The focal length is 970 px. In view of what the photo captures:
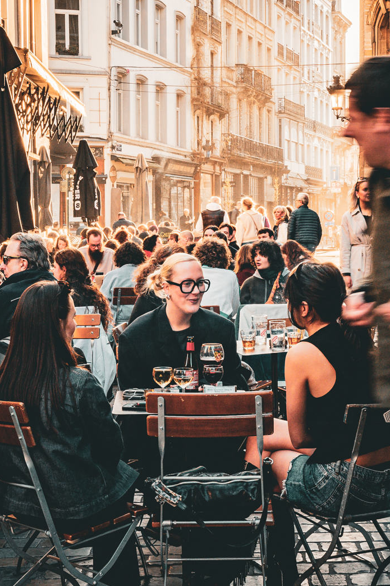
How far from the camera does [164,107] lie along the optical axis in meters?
43.2

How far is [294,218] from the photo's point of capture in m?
16.4

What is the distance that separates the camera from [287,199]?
2640 inches

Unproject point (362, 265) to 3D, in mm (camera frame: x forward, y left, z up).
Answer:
(12688, -2187, 361)

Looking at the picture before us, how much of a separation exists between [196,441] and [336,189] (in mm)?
71021

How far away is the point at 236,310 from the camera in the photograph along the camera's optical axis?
9.09 m

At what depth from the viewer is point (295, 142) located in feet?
225

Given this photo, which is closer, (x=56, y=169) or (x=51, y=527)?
(x=51, y=527)

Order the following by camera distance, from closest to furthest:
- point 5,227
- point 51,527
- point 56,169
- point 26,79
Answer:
point 51,527
point 5,227
point 26,79
point 56,169

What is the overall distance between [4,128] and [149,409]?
6961 millimetres

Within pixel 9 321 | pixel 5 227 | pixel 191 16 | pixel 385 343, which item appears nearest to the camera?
pixel 385 343

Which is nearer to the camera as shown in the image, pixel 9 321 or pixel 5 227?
pixel 9 321

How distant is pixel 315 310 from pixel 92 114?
108 feet

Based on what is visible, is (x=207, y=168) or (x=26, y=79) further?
(x=207, y=168)

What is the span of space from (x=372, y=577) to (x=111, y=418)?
172cm

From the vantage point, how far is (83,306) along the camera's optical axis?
25.3ft

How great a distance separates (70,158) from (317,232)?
47.6ft

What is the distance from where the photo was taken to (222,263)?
940 cm

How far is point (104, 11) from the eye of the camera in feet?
120

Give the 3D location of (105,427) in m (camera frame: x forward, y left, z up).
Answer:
(4.27, 0.39, -0.59)

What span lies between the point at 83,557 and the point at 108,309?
10.1 feet

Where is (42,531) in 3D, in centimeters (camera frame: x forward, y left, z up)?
(427, 66, -104)

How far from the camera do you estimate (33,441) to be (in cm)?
401
